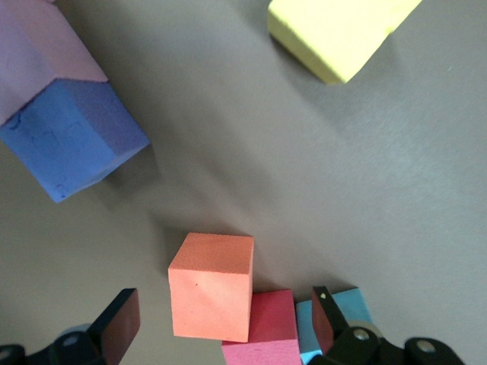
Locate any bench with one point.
I can't find the bench in this picture.

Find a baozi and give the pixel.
I don't see the baozi anywhere in the frame.

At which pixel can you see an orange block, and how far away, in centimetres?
column 211, row 285, 21 centimeters

